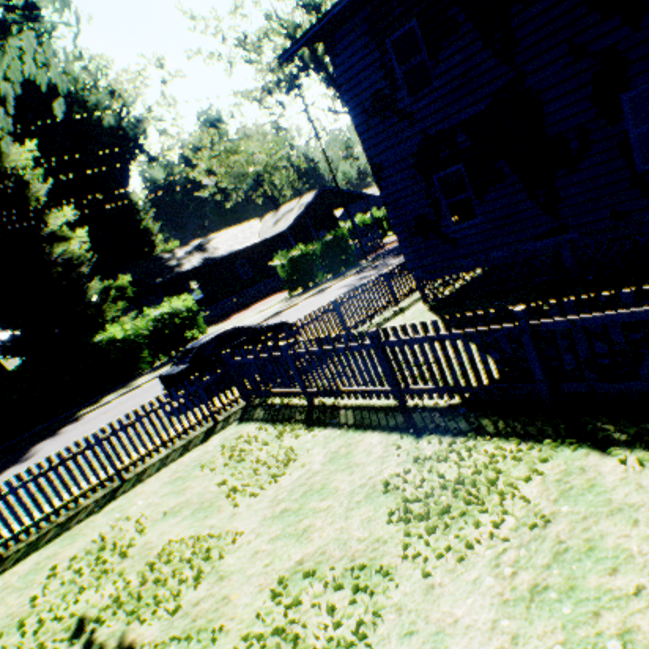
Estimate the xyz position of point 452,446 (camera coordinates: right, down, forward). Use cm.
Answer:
(182, 173, 681)

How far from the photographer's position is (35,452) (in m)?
19.3

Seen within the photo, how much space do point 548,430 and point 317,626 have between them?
3636 mm

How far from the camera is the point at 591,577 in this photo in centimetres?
382

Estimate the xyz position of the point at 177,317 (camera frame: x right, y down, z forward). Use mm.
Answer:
(-8176, -269, 29838)

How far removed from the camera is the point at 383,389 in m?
9.23

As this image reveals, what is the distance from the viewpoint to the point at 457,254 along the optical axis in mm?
14351

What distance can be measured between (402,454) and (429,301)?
9384 millimetres

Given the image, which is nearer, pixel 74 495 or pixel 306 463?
pixel 306 463

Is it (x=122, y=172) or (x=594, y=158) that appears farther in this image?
(x=122, y=172)

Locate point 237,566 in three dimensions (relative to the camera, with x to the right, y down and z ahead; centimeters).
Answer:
(-108, 308, 632)

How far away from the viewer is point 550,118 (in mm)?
11083

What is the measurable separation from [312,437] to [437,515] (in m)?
4.10

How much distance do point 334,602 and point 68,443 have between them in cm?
1629

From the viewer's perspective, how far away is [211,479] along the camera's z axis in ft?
31.1

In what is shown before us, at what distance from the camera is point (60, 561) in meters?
8.86

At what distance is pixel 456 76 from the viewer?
40.4ft

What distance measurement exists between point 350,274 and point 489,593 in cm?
2914

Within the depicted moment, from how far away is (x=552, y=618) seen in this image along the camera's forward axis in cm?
364

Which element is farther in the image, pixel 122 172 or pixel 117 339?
pixel 122 172

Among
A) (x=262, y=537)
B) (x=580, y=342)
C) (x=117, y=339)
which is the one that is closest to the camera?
(x=580, y=342)

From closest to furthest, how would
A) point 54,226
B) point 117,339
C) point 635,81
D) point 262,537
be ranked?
point 262,537 < point 635,81 < point 117,339 < point 54,226

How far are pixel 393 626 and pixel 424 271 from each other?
478 inches
